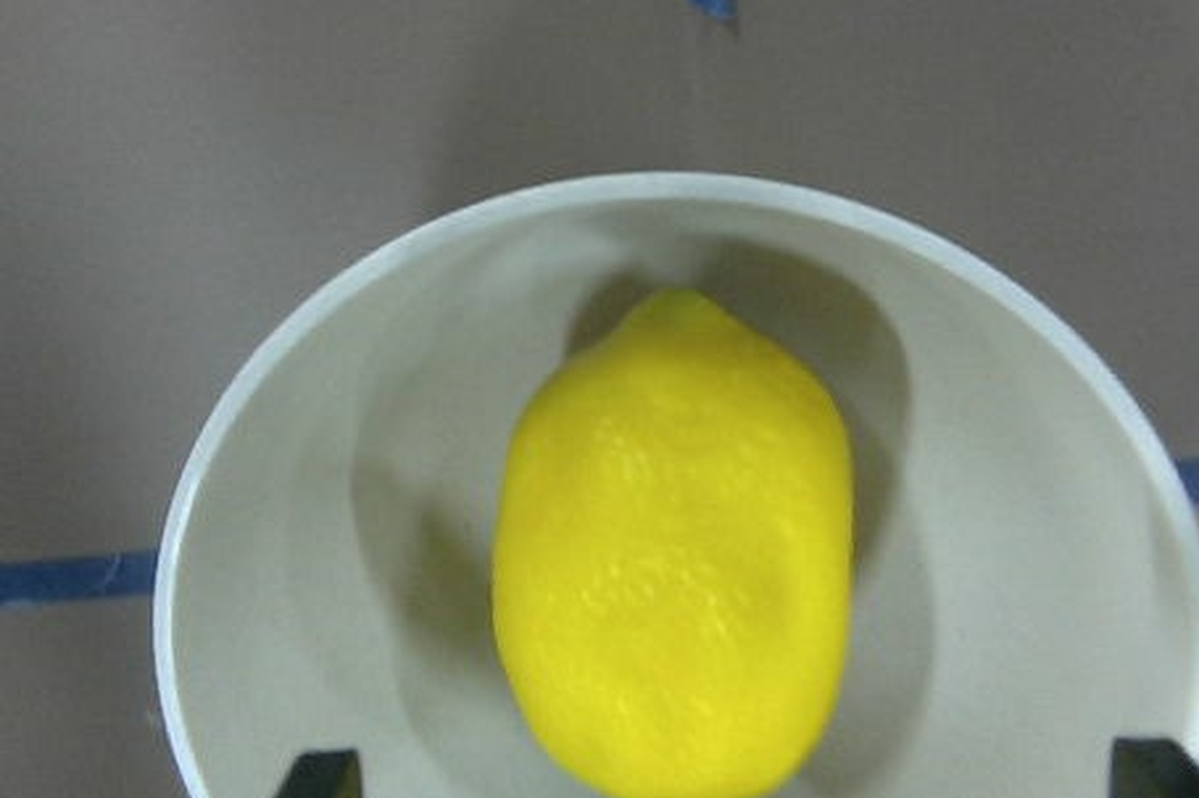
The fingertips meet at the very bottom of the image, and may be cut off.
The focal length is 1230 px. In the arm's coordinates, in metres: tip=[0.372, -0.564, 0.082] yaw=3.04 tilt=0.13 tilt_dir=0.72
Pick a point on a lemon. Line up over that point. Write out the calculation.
Lemon: pixel (670, 549)
Where the gripper would land: (730, 679)
Offset right in the image: about -0.009 m
Offset up in the image: about 0.021 m
Image right, in the arm's axes = (cos(yaw), sin(yaw)) = (cos(3.04), sin(3.04)) = (-0.995, 0.101)
Image up, in the arm's axes = (-sin(yaw), cos(yaw)) = (-0.101, -0.995)
Move = offset right * image right + offset up * image up = -0.009 * (-0.995, 0.101) + 0.021 * (-0.101, -0.995) = (0.007, -0.022) m
Goal = tip + move = (0.372, -0.564) + (0.007, -0.022) = (0.379, -0.586) m
Distance to move = sqrt(0.007^2 + (-0.022)^2) = 0.023 m
Lined up before moving (within 0.02 m)? 0.023 >= 0.02, so no
